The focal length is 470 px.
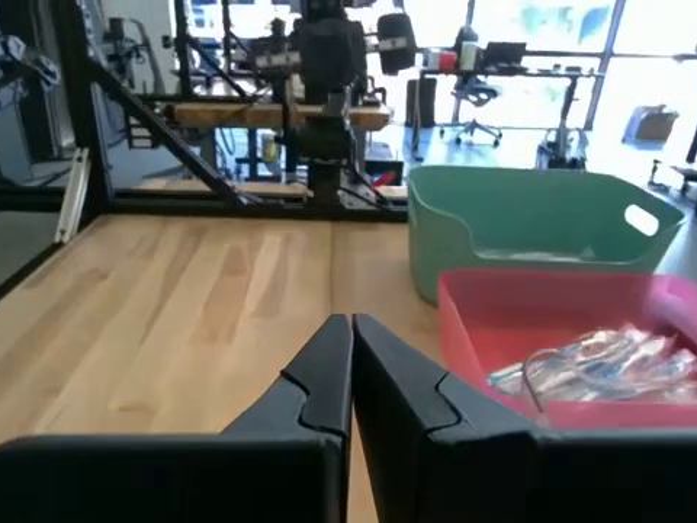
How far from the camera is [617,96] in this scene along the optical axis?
4.207 meters

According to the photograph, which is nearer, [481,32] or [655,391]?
[655,391]

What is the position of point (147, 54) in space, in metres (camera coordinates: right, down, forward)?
(-0.878, -0.903, 1.992)

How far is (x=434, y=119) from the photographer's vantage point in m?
4.548

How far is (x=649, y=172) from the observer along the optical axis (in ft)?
12.860

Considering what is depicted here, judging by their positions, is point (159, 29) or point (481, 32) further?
point (481, 32)

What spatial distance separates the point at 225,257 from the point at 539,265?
379mm

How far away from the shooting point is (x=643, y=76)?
407.7 centimetres

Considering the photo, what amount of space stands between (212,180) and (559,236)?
0.508 m

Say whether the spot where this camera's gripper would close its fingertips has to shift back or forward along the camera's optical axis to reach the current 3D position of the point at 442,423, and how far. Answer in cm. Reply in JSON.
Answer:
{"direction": "back", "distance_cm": 4.7}

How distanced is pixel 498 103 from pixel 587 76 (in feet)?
2.382

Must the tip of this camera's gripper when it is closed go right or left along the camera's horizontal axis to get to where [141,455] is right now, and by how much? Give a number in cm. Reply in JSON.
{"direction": "left", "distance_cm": 1.8}

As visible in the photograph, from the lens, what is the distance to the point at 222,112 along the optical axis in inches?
66.42

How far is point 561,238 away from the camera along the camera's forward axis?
2.169ft

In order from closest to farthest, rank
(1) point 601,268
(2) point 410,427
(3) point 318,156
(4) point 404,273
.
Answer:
(2) point 410,427 → (1) point 601,268 → (4) point 404,273 → (3) point 318,156

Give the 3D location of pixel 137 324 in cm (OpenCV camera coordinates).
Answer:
(-21.9, 6.5, 47.7)

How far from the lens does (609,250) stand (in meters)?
0.613

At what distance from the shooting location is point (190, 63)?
1779 millimetres

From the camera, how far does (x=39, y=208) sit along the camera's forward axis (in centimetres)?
74.0

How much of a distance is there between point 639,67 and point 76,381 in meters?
4.838

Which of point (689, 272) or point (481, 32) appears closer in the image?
point (689, 272)

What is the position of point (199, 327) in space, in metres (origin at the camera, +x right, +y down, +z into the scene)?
(-0.154, 0.068, 0.479)

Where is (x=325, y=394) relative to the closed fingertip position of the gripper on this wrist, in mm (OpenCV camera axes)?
(-6, 1, -42)

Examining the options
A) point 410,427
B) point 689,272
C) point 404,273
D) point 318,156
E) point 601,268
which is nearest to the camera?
point 410,427

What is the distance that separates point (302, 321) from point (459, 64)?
13.403 ft

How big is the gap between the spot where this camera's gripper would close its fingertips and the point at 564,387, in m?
0.352

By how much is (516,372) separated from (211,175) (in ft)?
1.696
